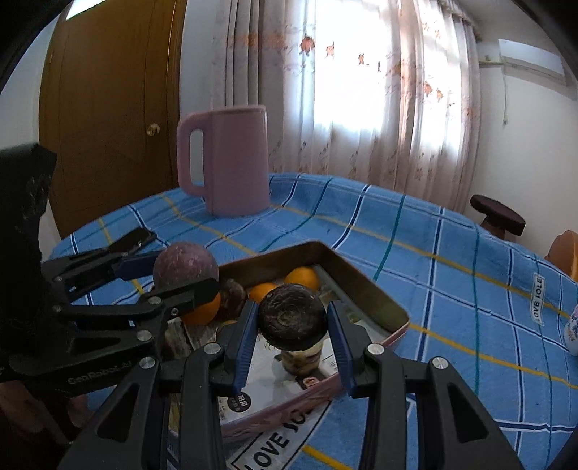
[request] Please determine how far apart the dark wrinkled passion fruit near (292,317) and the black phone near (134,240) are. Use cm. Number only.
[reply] 35.4
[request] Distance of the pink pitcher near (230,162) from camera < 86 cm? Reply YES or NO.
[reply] YES.
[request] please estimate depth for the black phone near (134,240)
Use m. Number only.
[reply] 0.322
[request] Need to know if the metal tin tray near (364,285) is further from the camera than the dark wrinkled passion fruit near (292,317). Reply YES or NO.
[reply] YES.
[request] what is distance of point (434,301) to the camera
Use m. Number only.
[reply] 0.227
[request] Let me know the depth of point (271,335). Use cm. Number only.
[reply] 10.8
